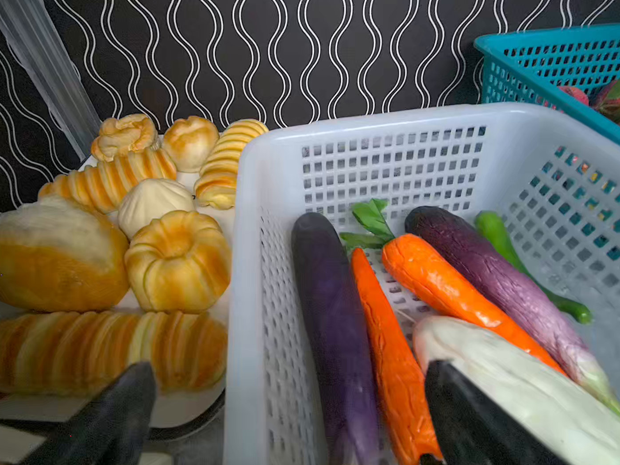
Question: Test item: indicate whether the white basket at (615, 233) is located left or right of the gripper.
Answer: Right.

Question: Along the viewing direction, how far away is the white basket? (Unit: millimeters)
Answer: 186 mm.

